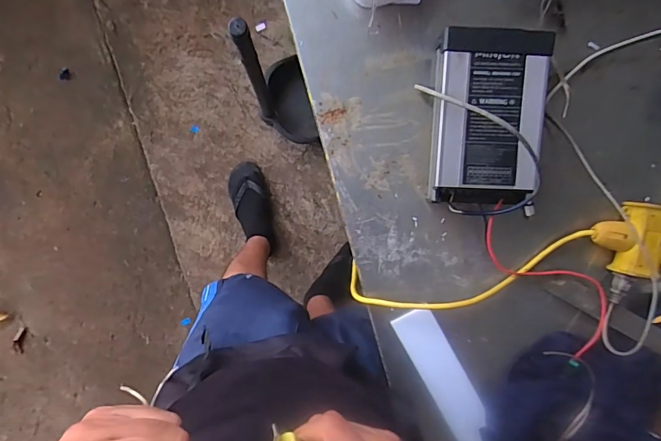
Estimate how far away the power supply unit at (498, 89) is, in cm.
46.9
